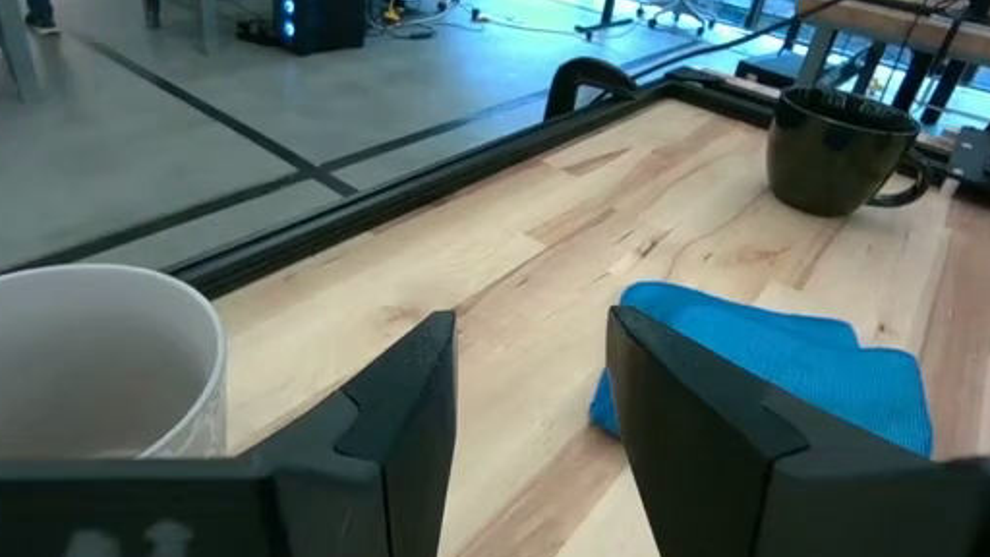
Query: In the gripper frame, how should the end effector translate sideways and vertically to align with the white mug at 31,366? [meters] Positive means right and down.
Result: [-0.166, 0.066]
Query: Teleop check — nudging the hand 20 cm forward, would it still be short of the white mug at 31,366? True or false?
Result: False
